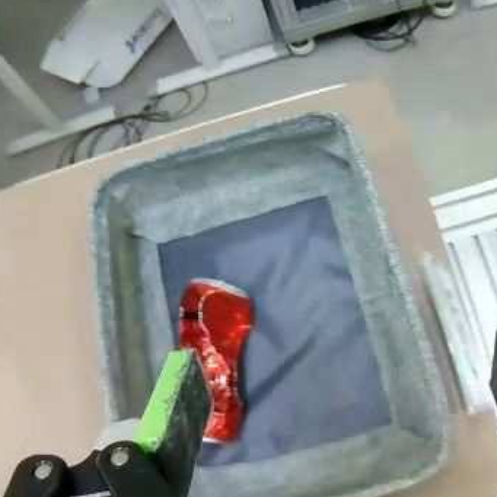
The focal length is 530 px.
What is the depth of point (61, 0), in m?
2.16
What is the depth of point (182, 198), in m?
0.48
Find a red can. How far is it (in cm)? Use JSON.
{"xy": [216, 340], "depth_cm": 39.7}
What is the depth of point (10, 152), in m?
1.81
